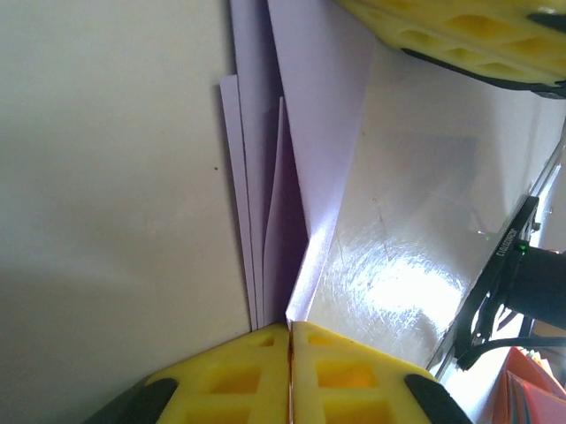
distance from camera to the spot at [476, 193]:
20.8 centimeters
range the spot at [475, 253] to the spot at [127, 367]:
24.8 centimeters
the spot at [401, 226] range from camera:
13.8 centimeters
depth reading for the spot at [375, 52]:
9.6 centimeters
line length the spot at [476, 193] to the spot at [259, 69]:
18.6 centimeters
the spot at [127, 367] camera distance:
6.3 centimeters
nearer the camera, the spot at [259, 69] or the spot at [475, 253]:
the spot at [259, 69]
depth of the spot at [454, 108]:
14.9 centimeters
